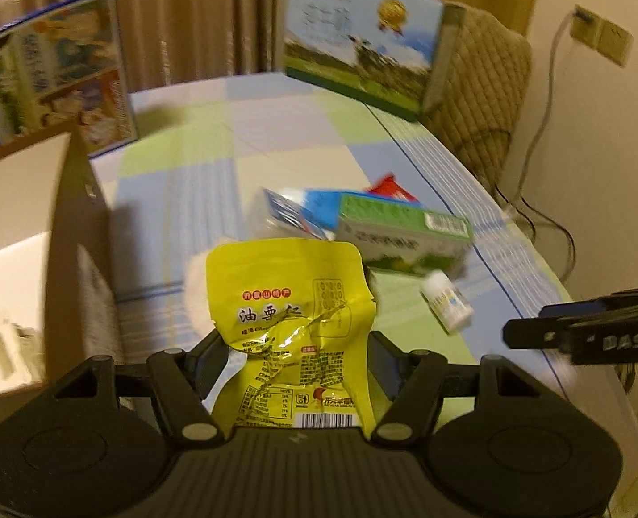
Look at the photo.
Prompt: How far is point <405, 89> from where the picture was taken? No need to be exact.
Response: 46 cm

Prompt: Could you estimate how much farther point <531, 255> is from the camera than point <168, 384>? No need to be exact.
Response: 25 cm

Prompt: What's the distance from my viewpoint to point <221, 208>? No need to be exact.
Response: 33 cm

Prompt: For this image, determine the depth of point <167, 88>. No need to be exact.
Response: 52 cm

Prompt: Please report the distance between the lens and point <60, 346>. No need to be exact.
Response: 11 cm

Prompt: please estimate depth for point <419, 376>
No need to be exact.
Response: 9 cm

